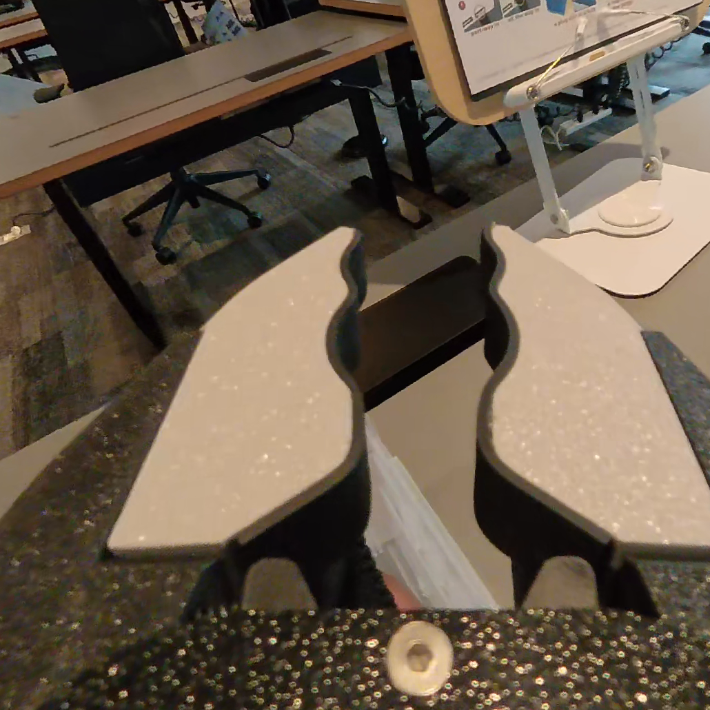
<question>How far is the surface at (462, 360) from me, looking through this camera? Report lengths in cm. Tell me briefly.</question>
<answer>Seen from the camera, the surface at (462, 360) lies at a depth of 46 cm.</answer>
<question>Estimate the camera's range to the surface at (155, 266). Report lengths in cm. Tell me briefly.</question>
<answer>The camera is separated from the surface at (155, 266) by 241 cm.</answer>
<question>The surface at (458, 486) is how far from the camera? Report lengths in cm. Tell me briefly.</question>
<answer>The surface at (458, 486) is at a depth of 38 cm.</answer>
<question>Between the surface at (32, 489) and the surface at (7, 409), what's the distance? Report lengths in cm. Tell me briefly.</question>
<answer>Going straight from the surface at (32, 489) to the surface at (7, 409) covers 216 cm.</answer>
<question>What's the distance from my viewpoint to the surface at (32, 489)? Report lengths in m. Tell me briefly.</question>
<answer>The surface at (32, 489) appears at a camera distance of 0.08 m.</answer>
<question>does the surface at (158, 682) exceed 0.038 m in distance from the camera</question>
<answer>Yep</answer>
